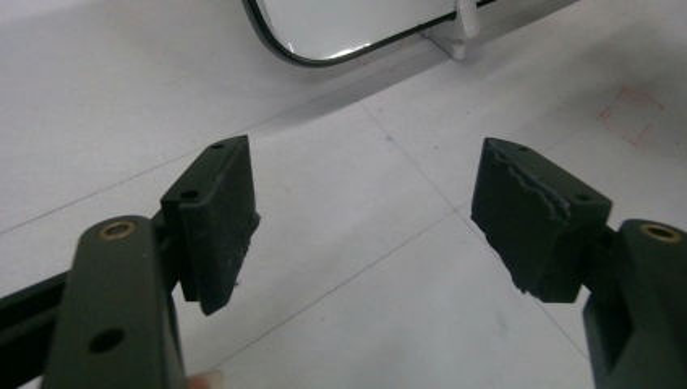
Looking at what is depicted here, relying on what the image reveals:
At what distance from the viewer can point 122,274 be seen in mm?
62

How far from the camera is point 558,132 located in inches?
7.68

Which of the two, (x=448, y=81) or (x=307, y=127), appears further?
(x=448, y=81)

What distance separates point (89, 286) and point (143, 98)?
0.157m

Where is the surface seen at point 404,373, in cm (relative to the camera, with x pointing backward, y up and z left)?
(-12.8, -6.5, -2.2)

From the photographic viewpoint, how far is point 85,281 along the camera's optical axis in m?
0.061

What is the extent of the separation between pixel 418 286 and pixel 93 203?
0.479ft

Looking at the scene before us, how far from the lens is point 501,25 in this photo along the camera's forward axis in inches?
9.47

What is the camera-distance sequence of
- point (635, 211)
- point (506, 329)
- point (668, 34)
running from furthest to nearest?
point (668, 34), point (635, 211), point (506, 329)

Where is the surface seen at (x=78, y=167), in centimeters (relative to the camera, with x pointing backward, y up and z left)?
(-16.3, 1.3, 12.4)

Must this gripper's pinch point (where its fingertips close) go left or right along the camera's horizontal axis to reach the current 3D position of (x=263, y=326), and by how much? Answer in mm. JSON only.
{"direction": "left", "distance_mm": 35}

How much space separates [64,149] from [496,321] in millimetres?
210

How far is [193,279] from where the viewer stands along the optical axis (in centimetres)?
8.2

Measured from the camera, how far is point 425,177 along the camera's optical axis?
0.568ft

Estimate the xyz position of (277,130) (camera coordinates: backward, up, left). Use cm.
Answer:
(-18.2, 3.3, 3.4)

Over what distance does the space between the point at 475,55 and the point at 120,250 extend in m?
0.223

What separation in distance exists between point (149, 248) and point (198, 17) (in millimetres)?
206

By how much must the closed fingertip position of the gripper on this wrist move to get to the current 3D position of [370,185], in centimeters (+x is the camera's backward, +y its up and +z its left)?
(-6.1, 0.0, -0.8)

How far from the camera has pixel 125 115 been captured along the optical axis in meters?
0.180

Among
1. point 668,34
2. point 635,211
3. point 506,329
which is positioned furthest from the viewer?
point 668,34

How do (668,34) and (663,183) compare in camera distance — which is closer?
(663,183)

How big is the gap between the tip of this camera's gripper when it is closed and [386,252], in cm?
5.5

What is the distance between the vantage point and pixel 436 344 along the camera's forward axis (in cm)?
13.4

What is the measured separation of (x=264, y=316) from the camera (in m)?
0.135

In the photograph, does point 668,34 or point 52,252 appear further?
point 668,34

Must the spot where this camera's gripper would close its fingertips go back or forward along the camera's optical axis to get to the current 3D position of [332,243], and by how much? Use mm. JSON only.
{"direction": "forward", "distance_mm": 45}

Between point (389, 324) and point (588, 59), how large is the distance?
0.725ft
